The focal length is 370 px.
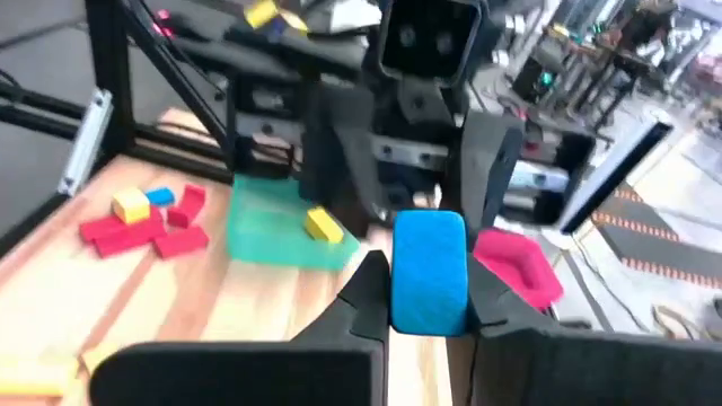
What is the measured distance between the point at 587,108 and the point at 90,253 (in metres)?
4.759

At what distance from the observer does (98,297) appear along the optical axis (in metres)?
0.400

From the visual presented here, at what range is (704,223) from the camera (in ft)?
11.303

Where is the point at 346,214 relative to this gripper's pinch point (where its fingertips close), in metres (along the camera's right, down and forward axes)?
(-0.018, -0.014, 0.043)

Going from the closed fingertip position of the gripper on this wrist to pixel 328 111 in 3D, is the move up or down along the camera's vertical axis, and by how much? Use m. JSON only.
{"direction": "up", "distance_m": 0.059}

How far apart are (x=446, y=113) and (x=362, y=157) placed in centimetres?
6.6

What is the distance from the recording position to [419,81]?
0.189 m

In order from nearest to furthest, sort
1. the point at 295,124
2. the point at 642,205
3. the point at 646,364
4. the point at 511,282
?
the point at 646,364, the point at 295,124, the point at 511,282, the point at 642,205

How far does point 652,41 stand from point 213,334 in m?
4.914

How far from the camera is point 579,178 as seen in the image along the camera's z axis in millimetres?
188

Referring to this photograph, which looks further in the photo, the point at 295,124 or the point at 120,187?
the point at 120,187

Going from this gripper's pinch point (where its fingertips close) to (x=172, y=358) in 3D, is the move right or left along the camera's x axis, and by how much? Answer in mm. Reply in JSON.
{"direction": "left", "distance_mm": 29}

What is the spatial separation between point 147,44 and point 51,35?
2.513 m

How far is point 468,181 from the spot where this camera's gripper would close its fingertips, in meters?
0.054

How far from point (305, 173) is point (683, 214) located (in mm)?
4445

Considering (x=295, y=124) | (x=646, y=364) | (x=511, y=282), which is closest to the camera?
(x=646, y=364)

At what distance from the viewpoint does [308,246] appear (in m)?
0.496

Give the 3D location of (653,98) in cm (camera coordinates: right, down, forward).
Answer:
(348.4, -129.0, 439.0)

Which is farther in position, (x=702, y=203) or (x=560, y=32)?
(x=560, y=32)

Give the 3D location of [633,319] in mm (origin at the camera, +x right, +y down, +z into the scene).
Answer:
(1511, 648, 2049)

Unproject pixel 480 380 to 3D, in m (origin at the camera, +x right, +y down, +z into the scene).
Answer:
(0.020, 0.031, 0.063)

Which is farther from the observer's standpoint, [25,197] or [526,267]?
[526,267]

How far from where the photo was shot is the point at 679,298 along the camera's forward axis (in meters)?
2.374

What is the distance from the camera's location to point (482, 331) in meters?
0.063

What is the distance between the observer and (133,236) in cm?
45.8

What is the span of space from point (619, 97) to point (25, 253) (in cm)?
490.8

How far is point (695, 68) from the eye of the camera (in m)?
4.132
